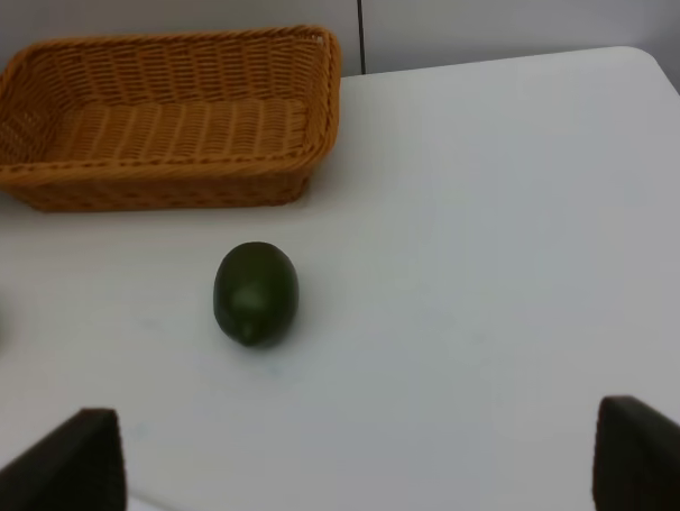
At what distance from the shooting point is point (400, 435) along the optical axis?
15.59 inches

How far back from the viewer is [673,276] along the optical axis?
0.460 metres

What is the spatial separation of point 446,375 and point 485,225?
138 mm

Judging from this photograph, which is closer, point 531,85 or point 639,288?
point 639,288

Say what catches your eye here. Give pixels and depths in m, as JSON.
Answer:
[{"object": "green fruit", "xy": [255, 291], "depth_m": 0.415}, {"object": "orange-tan basket", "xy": [157, 183], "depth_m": 0.500}]

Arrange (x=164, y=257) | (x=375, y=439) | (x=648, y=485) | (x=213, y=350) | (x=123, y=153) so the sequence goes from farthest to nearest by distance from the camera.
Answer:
(x=123, y=153)
(x=164, y=257)
(x=213, y=350)
(x=375, y=439)
(x=648, y=485)

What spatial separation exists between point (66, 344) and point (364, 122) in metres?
0.311

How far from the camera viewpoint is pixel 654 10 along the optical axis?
0.630 m

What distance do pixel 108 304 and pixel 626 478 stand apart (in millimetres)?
431

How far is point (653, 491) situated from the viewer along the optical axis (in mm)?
99

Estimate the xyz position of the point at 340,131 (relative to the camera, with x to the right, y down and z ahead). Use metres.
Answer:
(0.000, -0.110, 0.603)

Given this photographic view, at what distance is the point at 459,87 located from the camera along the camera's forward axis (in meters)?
0.633

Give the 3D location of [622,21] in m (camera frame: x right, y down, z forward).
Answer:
(0.262, -0.217, 0.640)

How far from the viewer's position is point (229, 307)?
41.5 centimetres

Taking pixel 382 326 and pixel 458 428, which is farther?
pixel 382 326

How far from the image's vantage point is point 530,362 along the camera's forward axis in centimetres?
42.3

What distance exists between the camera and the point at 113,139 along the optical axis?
2.044 ft

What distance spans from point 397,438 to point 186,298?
0.606 ft
